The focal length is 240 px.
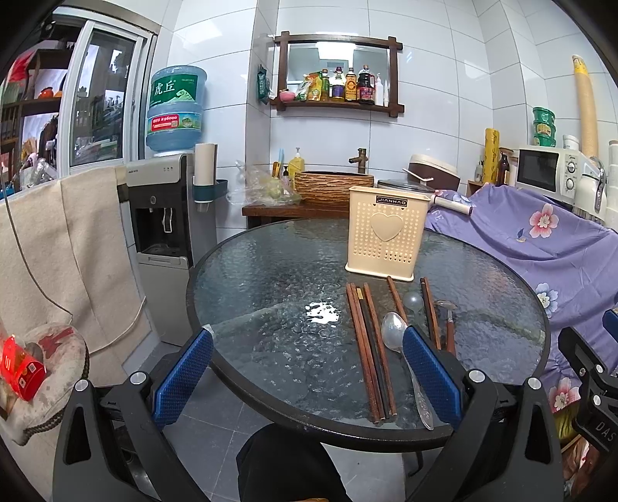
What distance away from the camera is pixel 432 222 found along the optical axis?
0.924m

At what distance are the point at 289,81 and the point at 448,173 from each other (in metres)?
1.053

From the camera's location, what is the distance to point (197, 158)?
77.0cm

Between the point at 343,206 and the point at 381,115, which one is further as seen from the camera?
the point at 381,115

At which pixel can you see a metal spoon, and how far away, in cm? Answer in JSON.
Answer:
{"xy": [394, 334], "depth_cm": 25.5}

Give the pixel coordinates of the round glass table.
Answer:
(270,309)

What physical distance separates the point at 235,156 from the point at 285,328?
0.917 m

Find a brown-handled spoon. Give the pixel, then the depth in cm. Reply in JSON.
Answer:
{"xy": [448, 321], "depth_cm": 27.5}

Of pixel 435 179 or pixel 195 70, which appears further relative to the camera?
pixel 435 179

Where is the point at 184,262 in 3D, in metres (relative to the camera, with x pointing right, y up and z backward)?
(-0.502, -0.011, -0.869)

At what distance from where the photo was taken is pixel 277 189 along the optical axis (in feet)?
3.356

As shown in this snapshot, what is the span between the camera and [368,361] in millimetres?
234

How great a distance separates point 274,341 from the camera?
10.69 inches

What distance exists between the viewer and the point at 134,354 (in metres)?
0.857

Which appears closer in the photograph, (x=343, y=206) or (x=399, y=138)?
(x=343, y=206)

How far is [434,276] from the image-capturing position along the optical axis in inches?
17.13

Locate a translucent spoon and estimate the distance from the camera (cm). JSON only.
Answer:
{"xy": [413, 300], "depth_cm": 33.0}

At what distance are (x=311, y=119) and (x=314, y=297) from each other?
4.014 feet

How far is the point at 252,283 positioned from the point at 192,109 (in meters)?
0.829

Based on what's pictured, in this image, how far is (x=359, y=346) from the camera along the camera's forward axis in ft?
0.842

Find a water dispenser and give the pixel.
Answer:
(162,231)

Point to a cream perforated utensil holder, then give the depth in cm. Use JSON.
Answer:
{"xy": [387, 235], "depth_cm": 39.5}

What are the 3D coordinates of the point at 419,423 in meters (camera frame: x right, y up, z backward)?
(0.100, -0.148, -0.159)
